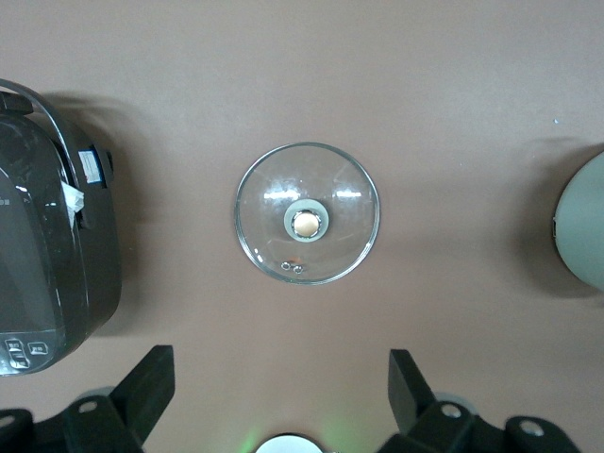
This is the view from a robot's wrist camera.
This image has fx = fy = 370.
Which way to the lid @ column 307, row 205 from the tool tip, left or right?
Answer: right
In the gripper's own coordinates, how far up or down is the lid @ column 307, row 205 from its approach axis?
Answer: up: 6.6 cm
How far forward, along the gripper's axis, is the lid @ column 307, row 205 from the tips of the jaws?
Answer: approx. 41.0 cm
